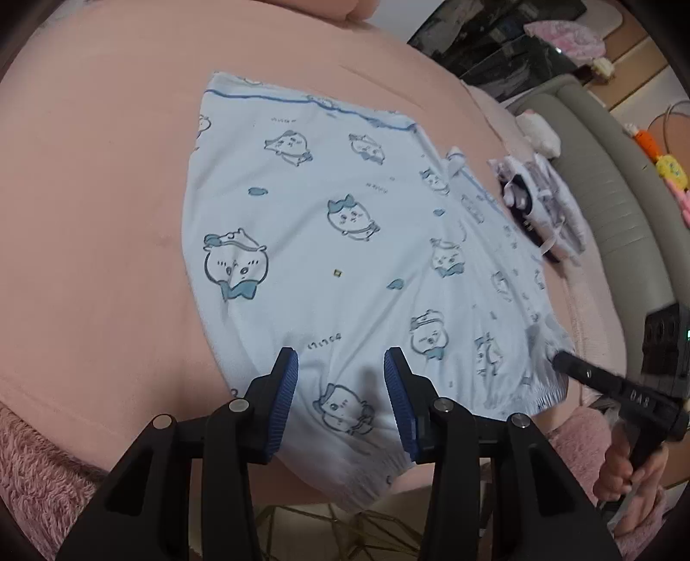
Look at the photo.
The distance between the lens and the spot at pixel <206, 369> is 10.9 cm.
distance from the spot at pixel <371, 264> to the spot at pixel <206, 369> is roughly 11.9 cm
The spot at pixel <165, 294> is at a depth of 11.1 cm.
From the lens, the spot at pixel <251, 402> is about 7.7 cm away.
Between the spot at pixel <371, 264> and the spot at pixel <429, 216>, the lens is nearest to the spot at pixel <371, 264>.
